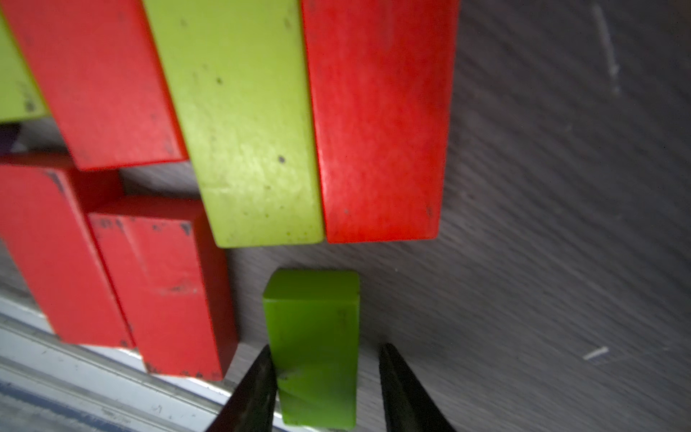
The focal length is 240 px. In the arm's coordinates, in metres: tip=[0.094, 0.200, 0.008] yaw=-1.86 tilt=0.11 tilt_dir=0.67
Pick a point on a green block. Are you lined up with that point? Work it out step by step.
Green block: at (312, 329)
Where the gripper would land: (335, 355)
Offset right in the picture ~ -0.006 m
Offset up in the picture ~ 0.024 m
Picture right, in the arm's axes = (cos(yaw), sin(yaw)) = (cos(-1.86), sin(-1.86)) = (-0.285, -0.958)
Picture up, in the arm's axes = (-sin(yaw), cos(yaw)) = (0.958, -0.285)
Move = offset right * picture right + offset up * picture up = -0.006 * (-0.285, -0.958) + 0.024 * (0.958, -0.285) = (0.025, -0.001) m
Goal = tip + move = (0.094, 0.200) + (0.025, -0.001) = (0.119, 0.199) m
Length of the move = sqrt(0.025**2 + (-0.001)**2) = 0.025 m
Lined up (within 0.02 m)? 0.025 >= 0.02, so no
